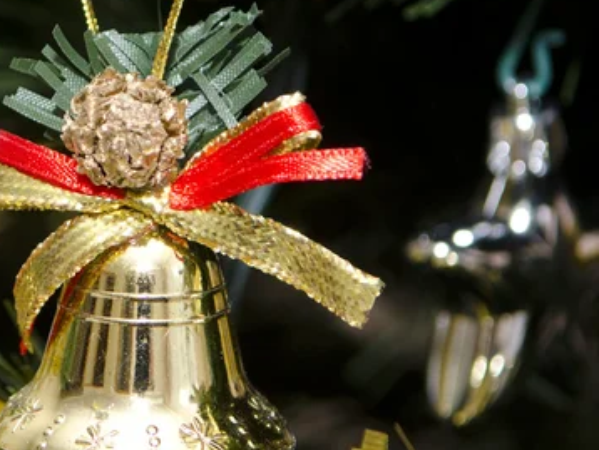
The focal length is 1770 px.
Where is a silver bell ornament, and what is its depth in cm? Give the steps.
Position in the image: (501, 255)
Opposite edges: (457, 422), (551, 34)
Size in the image = √((551 − 457)² + (422 − 34)²) = 399 px
Actual size ≈ 7.8 cm
Distance from the camera = focal length × actual size ÷ size in the image = 1770 × 7.8 ÷ 399 = 34.6 cm
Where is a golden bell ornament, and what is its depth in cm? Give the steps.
Position in the image: (144, 373)
Opposite edges: (7, 403), (238, 357)
Size in the image = √((238 − 7)² + (403 − 357)²) = 236 px
Actual size ≈ 3.9 cm
Distance from the camera = focal length × actual size ÷ size in the image = 1770 × 3.9 ÷ 236 = 29.2 cm
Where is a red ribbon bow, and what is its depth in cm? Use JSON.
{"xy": [206, 166], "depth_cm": 28.9}
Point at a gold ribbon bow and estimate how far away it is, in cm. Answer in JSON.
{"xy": [188, 225], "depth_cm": 28.7}
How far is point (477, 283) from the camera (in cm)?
34.3
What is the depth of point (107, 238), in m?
0.287
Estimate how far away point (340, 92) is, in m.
0.379
